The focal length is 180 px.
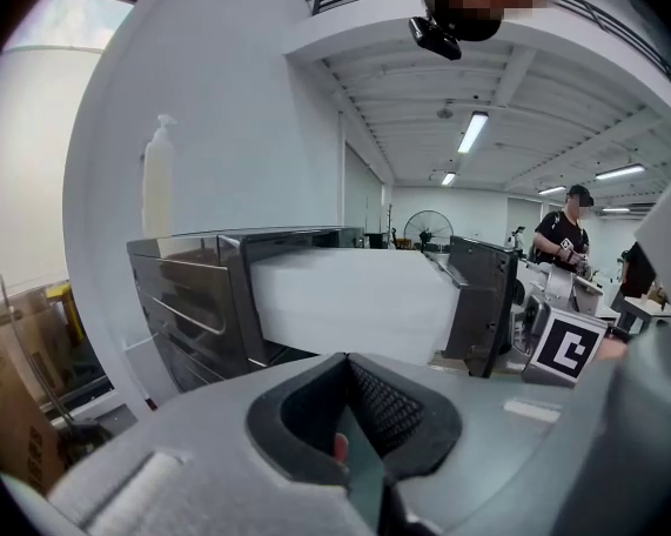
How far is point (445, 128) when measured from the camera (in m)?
2.167

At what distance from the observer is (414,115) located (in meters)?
2.010

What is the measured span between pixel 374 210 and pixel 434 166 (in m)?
2.062

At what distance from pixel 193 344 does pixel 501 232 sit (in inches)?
262.92

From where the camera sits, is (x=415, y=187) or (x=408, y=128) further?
(x=415, y=187)

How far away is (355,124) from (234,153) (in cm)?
223.4

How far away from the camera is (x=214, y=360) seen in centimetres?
21.4

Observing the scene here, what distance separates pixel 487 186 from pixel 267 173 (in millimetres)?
6221

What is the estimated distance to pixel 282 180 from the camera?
4.078 feet

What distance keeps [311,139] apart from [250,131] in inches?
29.81

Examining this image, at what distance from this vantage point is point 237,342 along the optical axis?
0.180 m

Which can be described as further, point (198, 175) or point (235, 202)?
point (235, 202)

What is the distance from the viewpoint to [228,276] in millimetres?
160

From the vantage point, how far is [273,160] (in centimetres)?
112.4

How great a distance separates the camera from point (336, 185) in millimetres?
2073

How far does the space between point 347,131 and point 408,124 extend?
104.2 centimetres

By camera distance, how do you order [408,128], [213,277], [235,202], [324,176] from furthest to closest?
[408,128] > [324,176] > [235,202] > [213,277]

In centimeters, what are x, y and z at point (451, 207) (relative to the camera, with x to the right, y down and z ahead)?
(356.5, -188.1, 467.3)

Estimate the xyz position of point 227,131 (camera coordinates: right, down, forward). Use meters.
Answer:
(-0.616, -0.770, 0.768)

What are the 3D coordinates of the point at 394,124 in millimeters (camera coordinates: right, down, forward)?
(938, -2370, 2340)

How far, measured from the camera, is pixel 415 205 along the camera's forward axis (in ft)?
16.777

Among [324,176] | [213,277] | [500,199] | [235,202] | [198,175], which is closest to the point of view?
[213,277]

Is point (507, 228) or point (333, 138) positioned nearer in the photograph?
point (333, 138)
